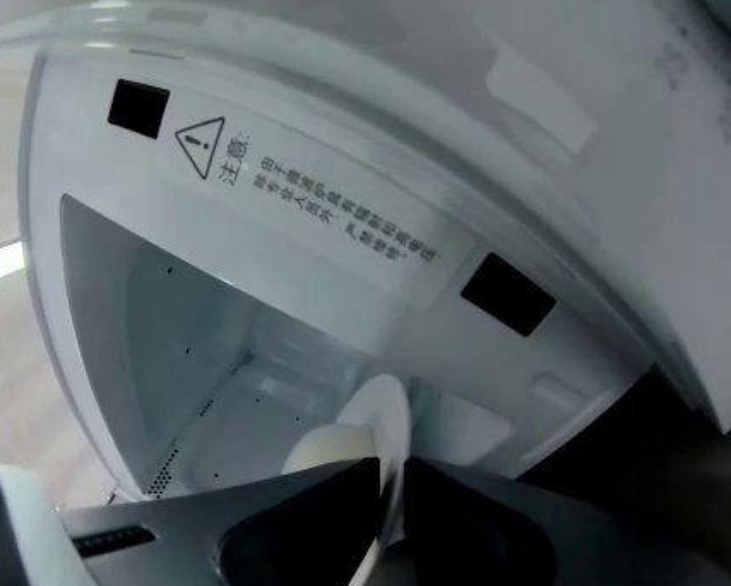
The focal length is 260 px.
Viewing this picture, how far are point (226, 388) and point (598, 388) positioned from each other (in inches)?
15.58

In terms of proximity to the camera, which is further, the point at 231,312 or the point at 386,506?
the point at 231,312

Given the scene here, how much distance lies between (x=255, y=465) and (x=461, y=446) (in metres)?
0.278

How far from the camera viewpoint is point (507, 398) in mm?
66

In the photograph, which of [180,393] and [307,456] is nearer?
[307,456]

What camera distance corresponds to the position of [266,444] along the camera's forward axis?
11.46 inches

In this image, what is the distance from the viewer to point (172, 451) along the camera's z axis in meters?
0.216

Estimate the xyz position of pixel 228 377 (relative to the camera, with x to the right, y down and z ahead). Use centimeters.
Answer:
(-20.1, 11.7, 34.2)

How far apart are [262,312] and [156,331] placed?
0.181 metres

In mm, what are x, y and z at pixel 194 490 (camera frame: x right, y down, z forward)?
(-186, 197, 198)

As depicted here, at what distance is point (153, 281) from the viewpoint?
0.572ft

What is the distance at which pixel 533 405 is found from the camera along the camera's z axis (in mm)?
66

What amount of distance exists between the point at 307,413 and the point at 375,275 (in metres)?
0.369

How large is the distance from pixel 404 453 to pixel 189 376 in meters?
0.267

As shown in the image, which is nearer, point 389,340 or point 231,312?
point 389,340

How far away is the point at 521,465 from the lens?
8.0 centimetres

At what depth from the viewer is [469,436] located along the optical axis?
93 millimetres

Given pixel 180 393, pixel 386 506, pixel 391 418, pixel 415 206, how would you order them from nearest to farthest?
pixel 415 206 → pixel 386 506 → pixel 391 418 → pixel 180 393

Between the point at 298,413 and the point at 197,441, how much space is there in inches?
5.79

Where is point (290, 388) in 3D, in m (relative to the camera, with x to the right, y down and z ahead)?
(-0.121, 0.146, 0.382)

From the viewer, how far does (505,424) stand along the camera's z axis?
3.03 inches

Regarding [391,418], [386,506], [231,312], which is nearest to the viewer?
[386,506]

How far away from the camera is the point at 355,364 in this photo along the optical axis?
0.370 metres
